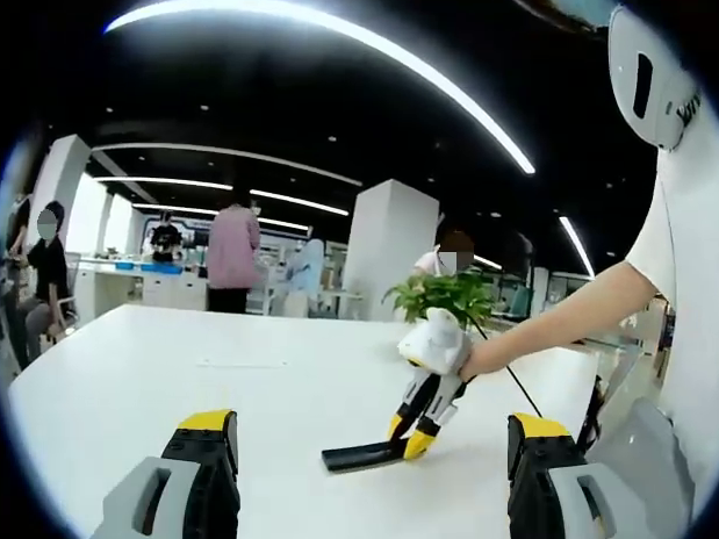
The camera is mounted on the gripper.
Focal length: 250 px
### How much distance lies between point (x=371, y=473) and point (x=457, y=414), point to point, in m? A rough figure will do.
about 0.24 meters

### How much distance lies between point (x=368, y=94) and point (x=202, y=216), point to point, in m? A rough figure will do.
about 3.87 meters

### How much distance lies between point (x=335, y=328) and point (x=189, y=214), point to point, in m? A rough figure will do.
about 4.49 meters

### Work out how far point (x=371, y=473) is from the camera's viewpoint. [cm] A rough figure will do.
about 22 centimeters

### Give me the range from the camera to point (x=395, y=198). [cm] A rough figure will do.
about 318 centimeters

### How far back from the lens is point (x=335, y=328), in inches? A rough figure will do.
about 41 inches

